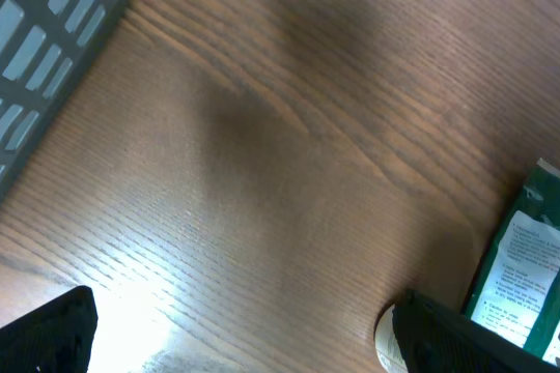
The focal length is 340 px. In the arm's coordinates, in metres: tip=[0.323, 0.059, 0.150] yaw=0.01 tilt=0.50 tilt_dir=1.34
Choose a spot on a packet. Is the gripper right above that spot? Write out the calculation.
Packet: at (521, 299)
Going straight down, the gripper lands at: (214, 236)
Gap right in the picture ≈ 0.243 m
Gap up in the picture ≈ -0.050 m
Picture right, in the arm's axes = (cos(yaw), sin(yaw)) = (cos(0.01), sin(0.01)) = (1.000, 0.010)
Picture up, in the arm's axes = (-sin(yaw), cos(yaw)) = (-0.010, 1.000)
Move = gap right × picture right + gap up × picture up = 0.243 × (1.000, 0.010) + (-0.050) × (-0.010, 1.000) = (0.243, -0.048) m
New position = tip + move = (0.323, 0.059) + (0.243, -0.048) = (0.566, 0.011) m
Distance to move = √(0.243² + (-0.048)²) = 0.248 m
Lined up (within 0.02 m)? 0.248 ≥ 0.02, so no
